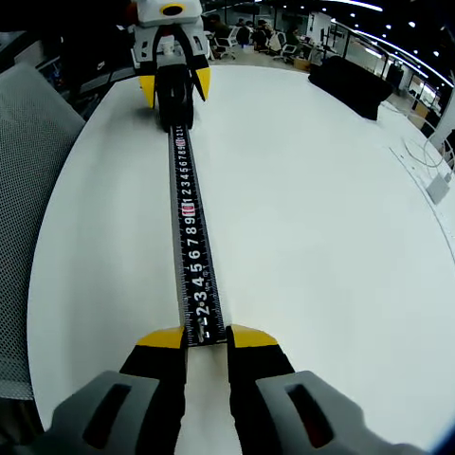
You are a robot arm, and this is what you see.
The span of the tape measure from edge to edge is 25 mm.
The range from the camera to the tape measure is 128 mm.
